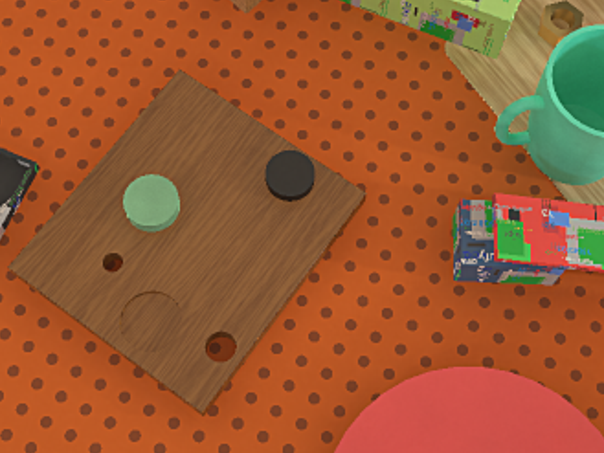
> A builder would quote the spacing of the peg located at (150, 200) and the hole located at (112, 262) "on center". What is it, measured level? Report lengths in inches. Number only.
2.1
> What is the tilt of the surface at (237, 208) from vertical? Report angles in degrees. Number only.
90
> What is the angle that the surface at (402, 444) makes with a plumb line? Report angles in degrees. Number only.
70
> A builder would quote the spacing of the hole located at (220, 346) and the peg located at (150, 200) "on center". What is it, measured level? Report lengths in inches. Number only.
4.8
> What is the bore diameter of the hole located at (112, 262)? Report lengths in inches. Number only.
0.6
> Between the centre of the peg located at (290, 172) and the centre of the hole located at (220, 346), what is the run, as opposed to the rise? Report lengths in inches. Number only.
5.6
